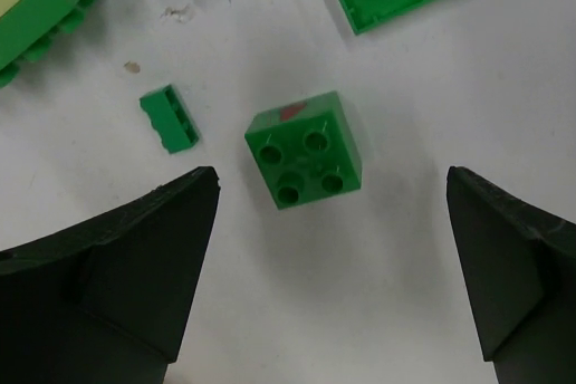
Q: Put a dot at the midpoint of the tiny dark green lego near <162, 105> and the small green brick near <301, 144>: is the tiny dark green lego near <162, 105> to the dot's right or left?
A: left
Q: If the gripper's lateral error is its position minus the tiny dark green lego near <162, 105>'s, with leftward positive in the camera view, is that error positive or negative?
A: negative
